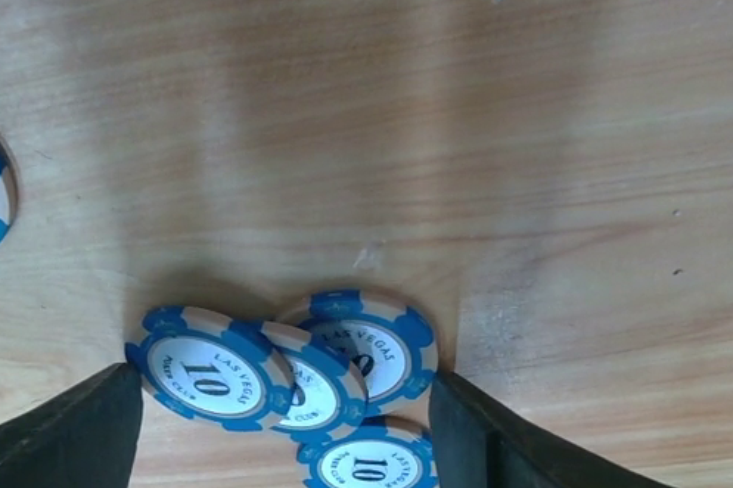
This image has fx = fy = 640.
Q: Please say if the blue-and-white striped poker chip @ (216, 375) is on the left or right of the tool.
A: From what I can see, left.
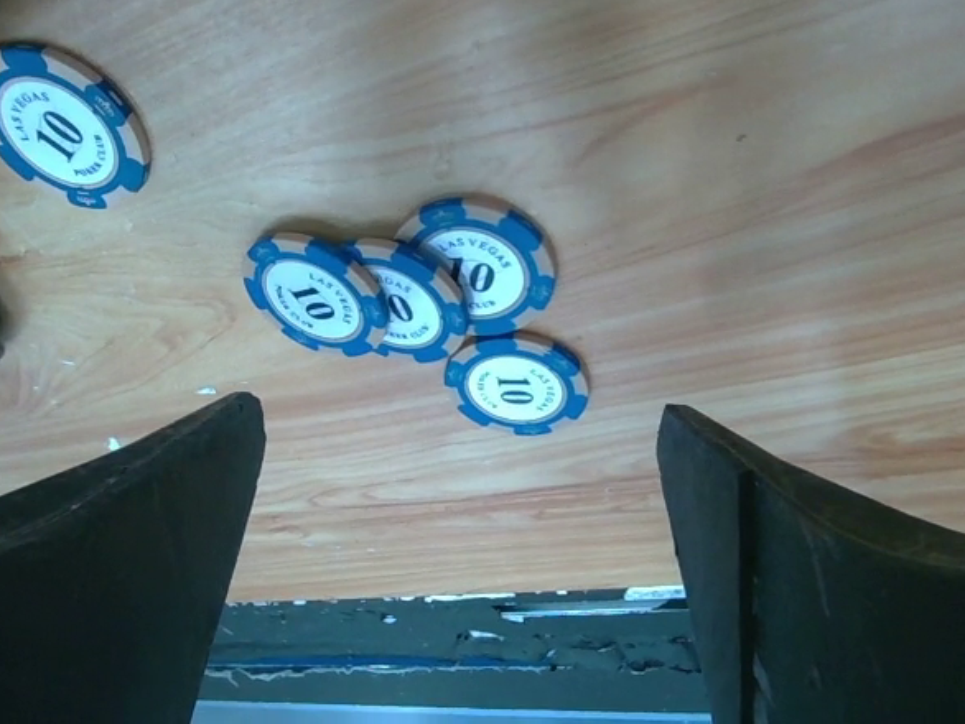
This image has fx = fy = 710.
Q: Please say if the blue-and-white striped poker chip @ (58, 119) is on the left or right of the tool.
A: From what I can see, left.
